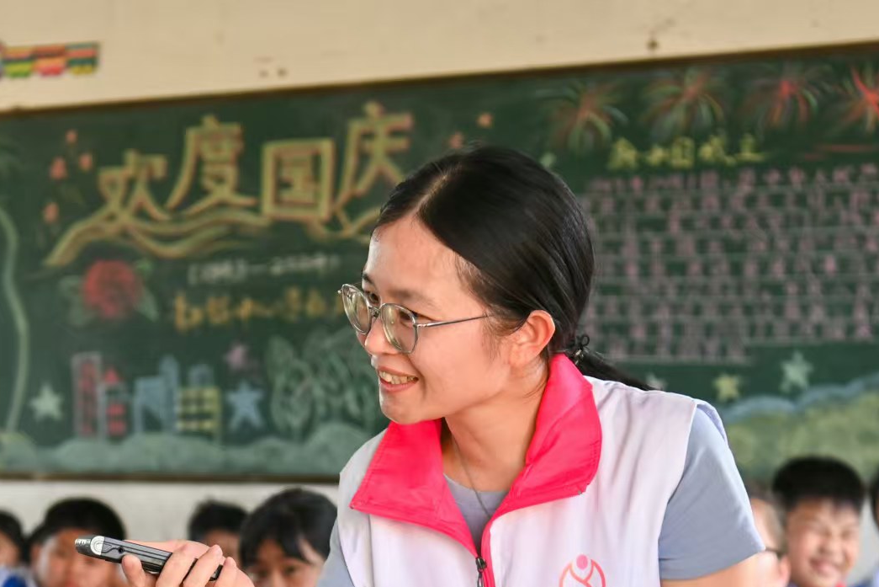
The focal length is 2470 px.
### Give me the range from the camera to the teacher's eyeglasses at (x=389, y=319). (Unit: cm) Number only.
206.0

